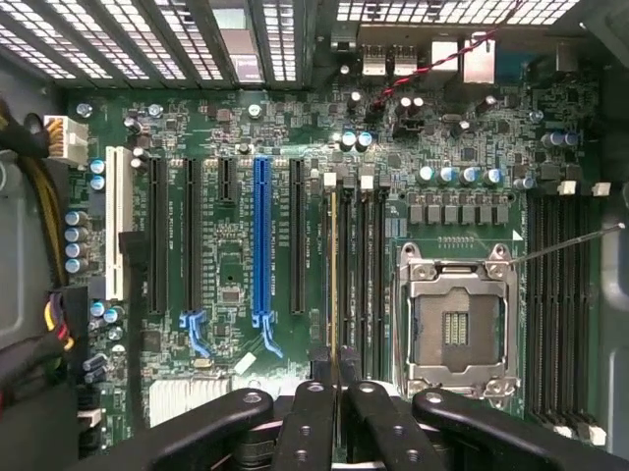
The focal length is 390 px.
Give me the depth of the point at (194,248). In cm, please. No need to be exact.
I'd estimate 23 cm.

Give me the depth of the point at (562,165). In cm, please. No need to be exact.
I'd estimate 24 cm.

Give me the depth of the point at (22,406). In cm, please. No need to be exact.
I'd estimate 17 cm.

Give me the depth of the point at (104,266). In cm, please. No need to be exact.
I'd estimate 23 cm.

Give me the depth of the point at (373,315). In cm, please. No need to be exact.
I'd estimate 23 cm.

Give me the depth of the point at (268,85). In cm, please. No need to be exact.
I'd estimate 23 cm.

